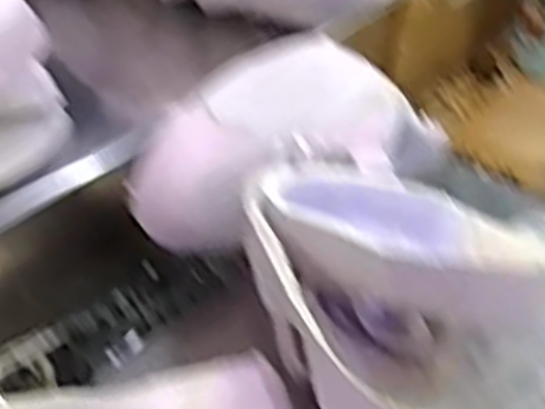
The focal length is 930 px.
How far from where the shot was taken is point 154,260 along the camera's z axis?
2.143 feet

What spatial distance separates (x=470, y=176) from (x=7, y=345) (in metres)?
0.369

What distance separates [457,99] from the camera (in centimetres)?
84.5

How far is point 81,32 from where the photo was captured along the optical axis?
111.9 cm

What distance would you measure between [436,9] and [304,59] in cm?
26.6

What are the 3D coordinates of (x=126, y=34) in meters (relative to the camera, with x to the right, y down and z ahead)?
(-0.166, -0.195, 1.087)

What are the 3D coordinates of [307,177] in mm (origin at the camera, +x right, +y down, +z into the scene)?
(22, -17, 592)

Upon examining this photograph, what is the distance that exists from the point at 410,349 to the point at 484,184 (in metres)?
0.259

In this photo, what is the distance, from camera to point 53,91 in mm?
816

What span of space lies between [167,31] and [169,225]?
1.649 feet

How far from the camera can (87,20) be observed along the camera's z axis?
1.111m

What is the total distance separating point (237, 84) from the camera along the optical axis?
59.4 centimetres

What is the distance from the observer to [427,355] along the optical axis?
0.520m

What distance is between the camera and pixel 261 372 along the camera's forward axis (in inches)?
19.54

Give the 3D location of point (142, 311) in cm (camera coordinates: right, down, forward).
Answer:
(-8.8, 7.3, 66.4)

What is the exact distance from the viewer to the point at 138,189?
0.578m

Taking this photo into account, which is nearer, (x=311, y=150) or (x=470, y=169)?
(x=311, y=150)

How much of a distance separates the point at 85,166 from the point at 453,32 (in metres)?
0.414

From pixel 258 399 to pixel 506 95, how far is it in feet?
1.564
